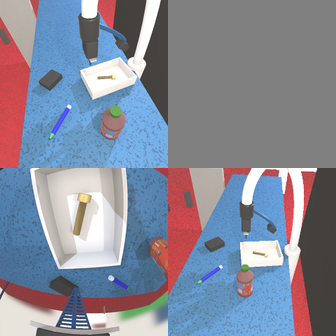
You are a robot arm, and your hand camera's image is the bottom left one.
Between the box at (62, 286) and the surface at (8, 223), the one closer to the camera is the surface at (8, 223).
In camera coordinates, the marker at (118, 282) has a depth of 283 millimetres.
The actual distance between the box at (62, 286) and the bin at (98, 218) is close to 241 millimetres.
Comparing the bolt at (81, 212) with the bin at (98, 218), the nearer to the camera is the bolt.
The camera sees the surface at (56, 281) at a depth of 280 millimetres.
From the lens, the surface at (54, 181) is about 124 millimetres away.
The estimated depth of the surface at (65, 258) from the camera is 215 millimetres.
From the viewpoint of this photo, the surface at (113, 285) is 325 millimetres away.
